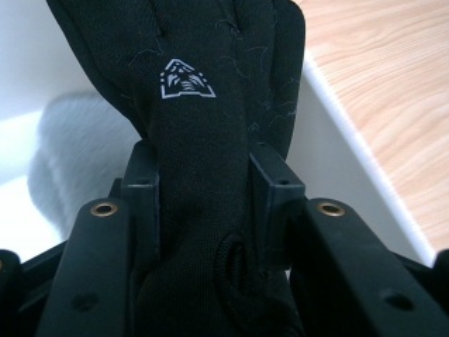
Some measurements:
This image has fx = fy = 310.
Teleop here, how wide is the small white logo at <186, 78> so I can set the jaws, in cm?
1.4 cm
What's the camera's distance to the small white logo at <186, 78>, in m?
0.097 m
